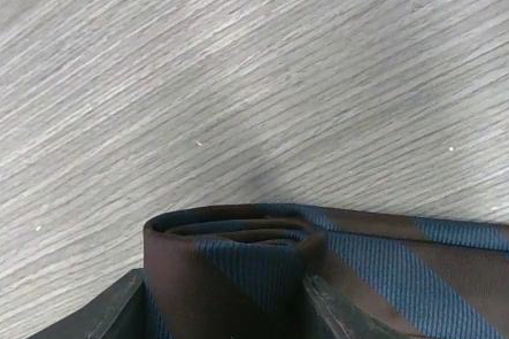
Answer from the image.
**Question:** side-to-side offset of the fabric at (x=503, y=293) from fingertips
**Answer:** Seen from the wrist camera, the fabric is offset from the fingertips by 10.0 centimeters to the right.

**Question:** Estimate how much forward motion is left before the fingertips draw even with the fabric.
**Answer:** The gripper's remaining advance to be level with the fabric is 1.1 centimeters.

